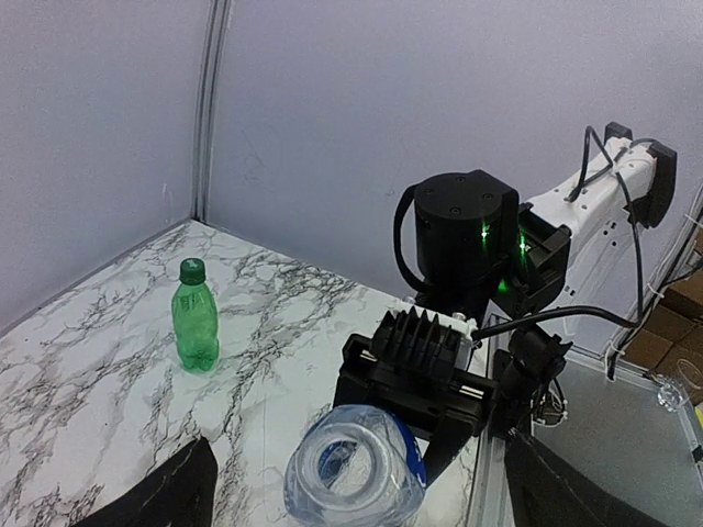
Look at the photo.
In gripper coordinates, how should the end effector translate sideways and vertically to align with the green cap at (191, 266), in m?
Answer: Left: 0.193 m / down: 0.073 m
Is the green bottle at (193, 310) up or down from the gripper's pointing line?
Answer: Down
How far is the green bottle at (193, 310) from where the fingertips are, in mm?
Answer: About 374 mm
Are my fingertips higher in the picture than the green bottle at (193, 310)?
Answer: No
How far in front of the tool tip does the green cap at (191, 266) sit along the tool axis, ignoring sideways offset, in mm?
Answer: About 299 mm
